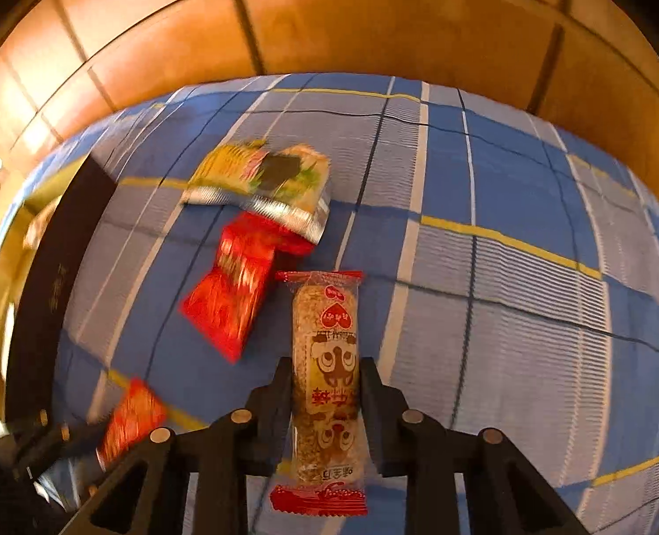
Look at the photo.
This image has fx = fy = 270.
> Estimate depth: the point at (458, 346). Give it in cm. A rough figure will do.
12cm.
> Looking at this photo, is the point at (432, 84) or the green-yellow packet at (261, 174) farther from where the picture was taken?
The point at (432, 84).
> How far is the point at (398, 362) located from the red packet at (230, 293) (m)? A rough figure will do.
0.09m.
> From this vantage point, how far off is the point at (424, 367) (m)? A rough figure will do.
0.12m.
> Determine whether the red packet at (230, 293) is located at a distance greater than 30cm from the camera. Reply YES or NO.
NO.
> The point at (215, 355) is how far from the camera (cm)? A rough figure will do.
13cm.
